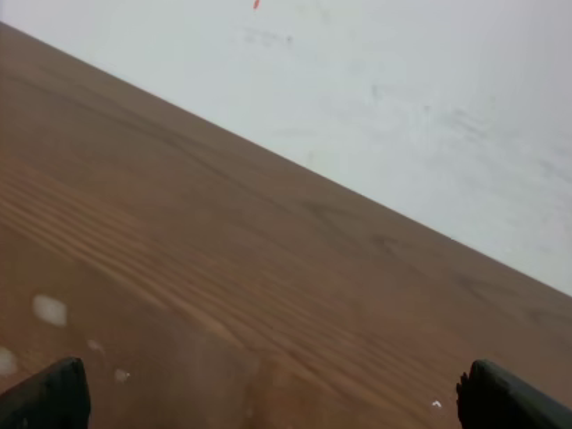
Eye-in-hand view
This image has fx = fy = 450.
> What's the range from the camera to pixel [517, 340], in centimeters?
47.0 cm
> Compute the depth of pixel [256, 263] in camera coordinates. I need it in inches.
16.2 in
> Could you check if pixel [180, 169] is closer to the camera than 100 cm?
yes
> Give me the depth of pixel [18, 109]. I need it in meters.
0.475 m
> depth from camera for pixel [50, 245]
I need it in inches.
13.1 in
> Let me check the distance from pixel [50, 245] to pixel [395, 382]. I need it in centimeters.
28.5 cm
